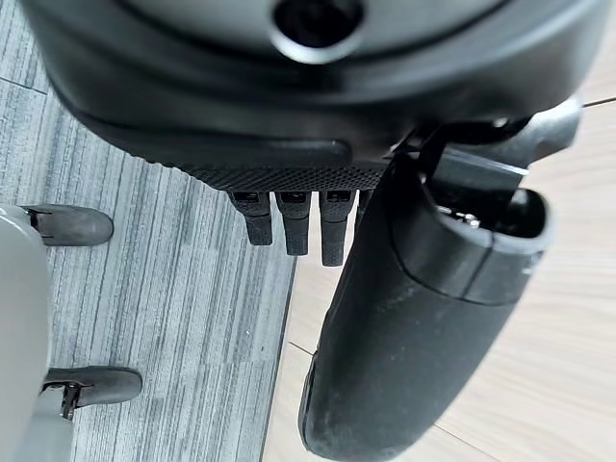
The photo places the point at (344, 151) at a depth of sixty-three millimetres.
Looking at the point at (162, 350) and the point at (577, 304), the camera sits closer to the point at (577, 304).
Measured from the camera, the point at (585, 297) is three hundred nine millimetres away.
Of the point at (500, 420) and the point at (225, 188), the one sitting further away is the point at (500, 420).
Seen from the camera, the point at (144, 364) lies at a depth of five hundred eighty-five millimetres.
